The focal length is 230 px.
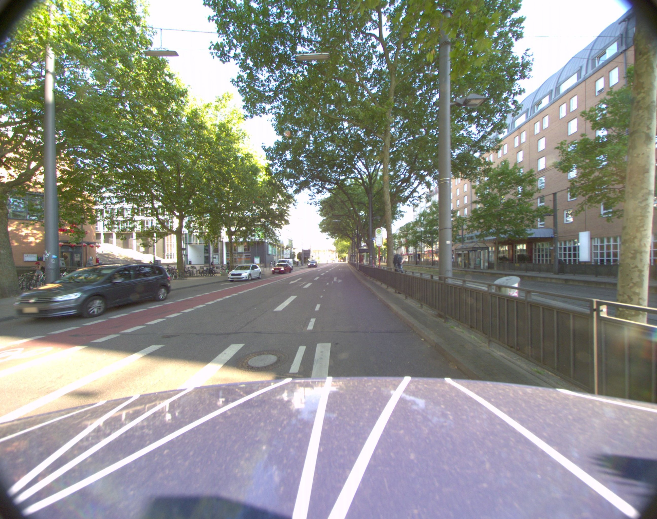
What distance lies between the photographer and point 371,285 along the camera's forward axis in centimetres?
1281

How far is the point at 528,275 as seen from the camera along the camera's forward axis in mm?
17508

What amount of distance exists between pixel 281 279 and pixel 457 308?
18288mm

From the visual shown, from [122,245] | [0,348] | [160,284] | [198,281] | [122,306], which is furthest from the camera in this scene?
[122,245]

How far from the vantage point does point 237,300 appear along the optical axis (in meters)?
10.3

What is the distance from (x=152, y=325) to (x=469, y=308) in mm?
7916

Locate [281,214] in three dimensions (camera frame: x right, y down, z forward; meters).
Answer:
(-6.53, -6.52, 31.28)

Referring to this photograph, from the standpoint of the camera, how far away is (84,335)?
5.77m

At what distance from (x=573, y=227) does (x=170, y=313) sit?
1652 inches

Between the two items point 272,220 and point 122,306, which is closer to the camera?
point 122,306

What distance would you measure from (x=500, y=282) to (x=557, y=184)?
26.8 metres

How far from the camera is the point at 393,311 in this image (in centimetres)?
676

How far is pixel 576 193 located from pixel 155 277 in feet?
80.2

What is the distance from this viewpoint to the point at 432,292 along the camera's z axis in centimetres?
548

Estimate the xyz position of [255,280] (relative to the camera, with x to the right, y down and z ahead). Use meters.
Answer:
(-6.76, 1.69, 21.01)

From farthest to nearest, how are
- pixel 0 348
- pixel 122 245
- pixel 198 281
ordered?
pixel 122 245, pixel 198 281, pixel 0 348

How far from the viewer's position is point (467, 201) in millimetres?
53298

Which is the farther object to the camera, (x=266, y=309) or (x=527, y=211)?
(x=527, y=211)

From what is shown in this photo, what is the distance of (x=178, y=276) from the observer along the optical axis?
20.0 metres

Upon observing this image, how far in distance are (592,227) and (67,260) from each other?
6817 cm

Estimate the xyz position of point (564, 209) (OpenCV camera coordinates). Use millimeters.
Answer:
(30414, -6850, 29953)

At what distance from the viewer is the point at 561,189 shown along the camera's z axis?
1193 inches

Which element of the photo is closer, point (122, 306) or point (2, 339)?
point (2, 339)
